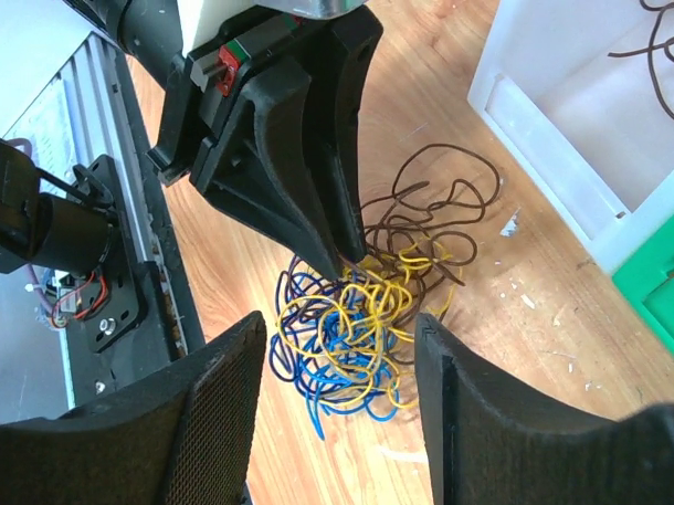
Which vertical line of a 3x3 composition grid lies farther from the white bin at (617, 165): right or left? left
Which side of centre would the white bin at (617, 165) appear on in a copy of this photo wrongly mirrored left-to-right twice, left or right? right
